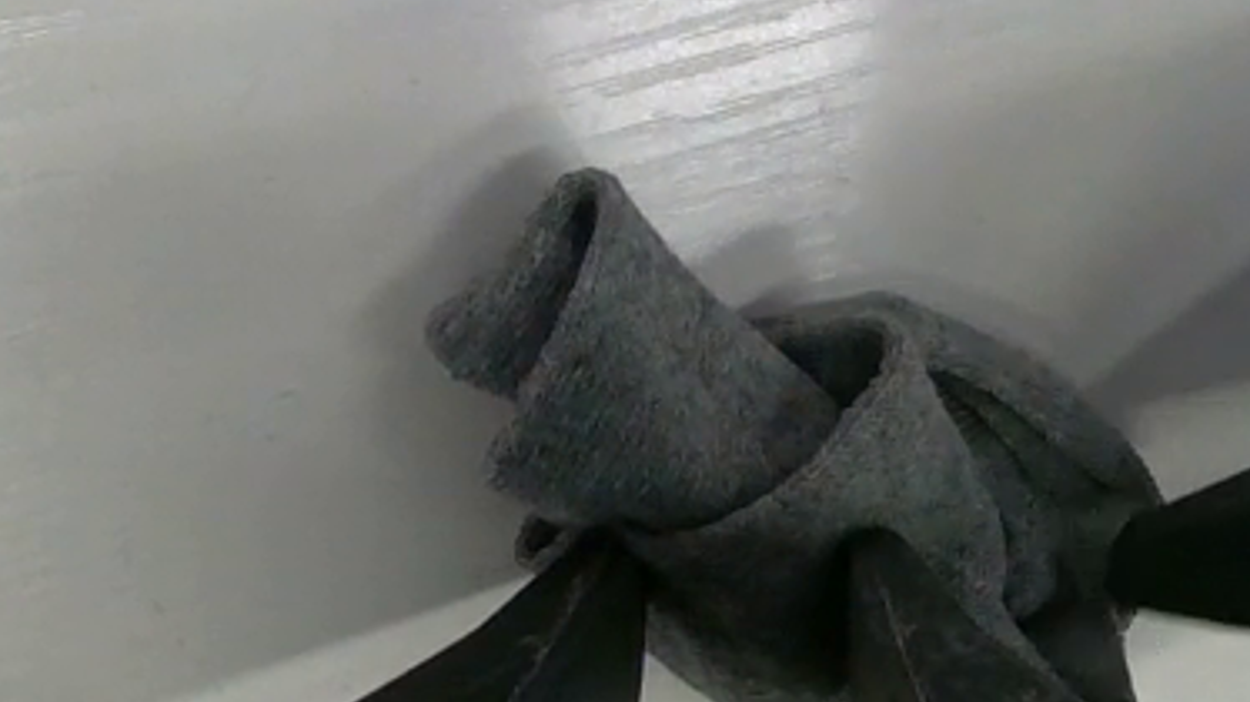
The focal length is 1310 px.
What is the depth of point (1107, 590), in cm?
16.4
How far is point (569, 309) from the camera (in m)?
0.123
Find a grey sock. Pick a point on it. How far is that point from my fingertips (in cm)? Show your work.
Where the fingertips would meet: pixel (740, 549), depth ≈ 14.9 cm
Grey sock: pixel (710, 436), depth ≈ 13.3 cm
Ahead = object depth - fingertip depth = 13.3 - 14.9 = -1.6 cm
Right of the fingertips ≈ -0.2 cm
Down from the fingertips ≈ -1.3 cm
Total distance = √(ahead² + right² + down²) = √((-1.6)² + (-0.2)² + (-1.3)²) = 2.1 cm
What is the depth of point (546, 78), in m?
0.126
